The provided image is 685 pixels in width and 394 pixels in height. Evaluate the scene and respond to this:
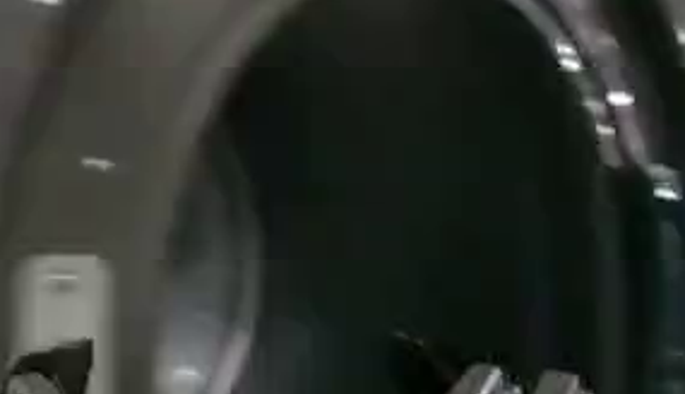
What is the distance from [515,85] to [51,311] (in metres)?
0.36

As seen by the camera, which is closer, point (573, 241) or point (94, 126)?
point (94, 126)

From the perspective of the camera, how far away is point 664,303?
24.51 inches

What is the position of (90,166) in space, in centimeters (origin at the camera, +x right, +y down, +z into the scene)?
(-9.7, -1.1, 29.4)

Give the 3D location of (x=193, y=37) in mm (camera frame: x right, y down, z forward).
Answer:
(-62, -66, 323)

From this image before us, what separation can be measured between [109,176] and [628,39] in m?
0.41

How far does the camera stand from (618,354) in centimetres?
61.5

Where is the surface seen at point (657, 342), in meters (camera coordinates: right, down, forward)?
(0.224, 0.105, 0.623)

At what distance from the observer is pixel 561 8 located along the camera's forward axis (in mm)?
538

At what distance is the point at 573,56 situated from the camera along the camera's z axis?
1.817 feet

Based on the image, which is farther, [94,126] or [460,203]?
[460,203]

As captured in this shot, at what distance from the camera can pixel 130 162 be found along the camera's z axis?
0.30 metres

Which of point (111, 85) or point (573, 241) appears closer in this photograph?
point (111, 85)

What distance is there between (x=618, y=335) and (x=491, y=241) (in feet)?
0.40

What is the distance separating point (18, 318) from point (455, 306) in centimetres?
35.6

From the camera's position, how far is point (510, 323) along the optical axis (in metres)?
0.59

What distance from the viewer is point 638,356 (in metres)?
0.62

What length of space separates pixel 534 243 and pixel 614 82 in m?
0.12

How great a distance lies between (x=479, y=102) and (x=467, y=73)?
0.03 m

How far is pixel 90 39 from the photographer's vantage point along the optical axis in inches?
11.68

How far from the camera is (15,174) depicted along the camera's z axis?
27.6 cm
